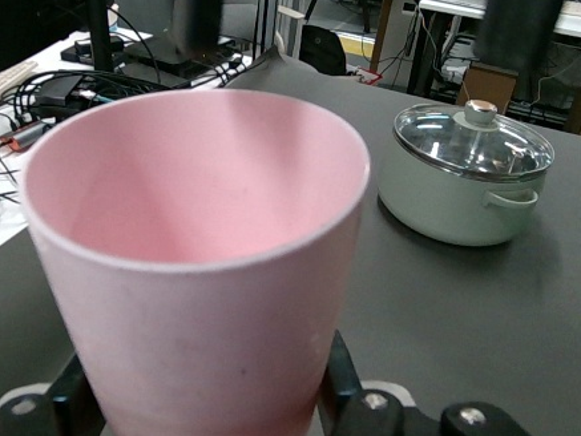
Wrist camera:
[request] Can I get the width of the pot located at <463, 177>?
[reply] Something like 213 millimeters.
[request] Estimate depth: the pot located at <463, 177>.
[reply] I'd estimate 711 millimeters.
